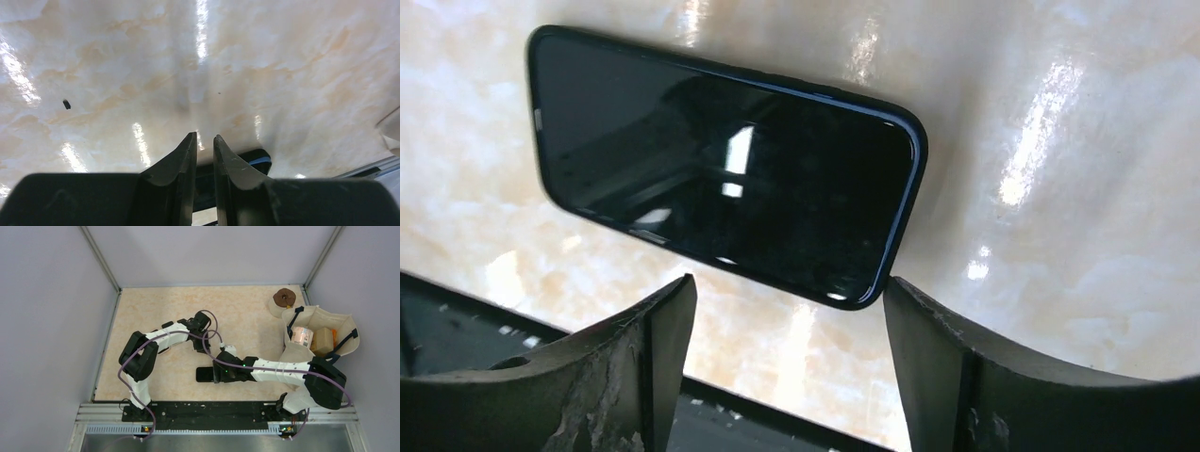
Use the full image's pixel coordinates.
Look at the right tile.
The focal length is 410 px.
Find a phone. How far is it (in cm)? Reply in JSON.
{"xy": [720, 160], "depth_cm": 14.8}
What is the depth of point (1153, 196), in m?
0.128
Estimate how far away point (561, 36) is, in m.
0.146
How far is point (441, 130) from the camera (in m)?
0.193
